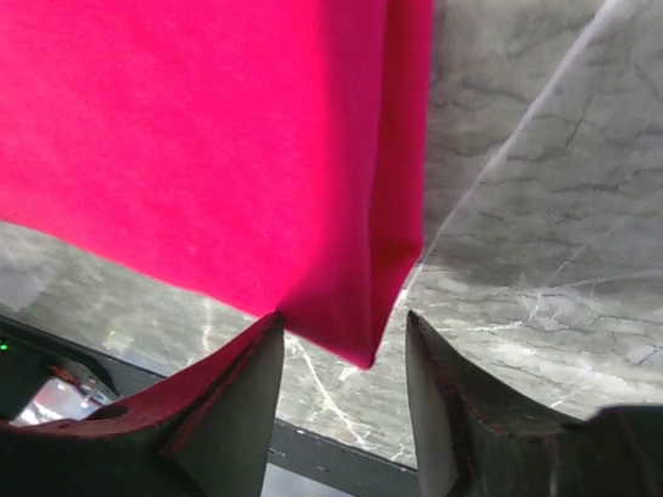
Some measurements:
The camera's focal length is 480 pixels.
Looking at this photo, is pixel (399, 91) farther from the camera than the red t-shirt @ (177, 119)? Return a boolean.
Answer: False
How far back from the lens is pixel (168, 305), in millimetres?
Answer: Roughly 273 mm.
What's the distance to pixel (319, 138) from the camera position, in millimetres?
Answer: Roughly 120 mm from the viewpoint.
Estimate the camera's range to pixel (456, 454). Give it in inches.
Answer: About 2.6 in from the camera.
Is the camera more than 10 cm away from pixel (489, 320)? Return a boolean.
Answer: True
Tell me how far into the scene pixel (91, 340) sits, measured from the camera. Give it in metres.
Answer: About 0.403 m.
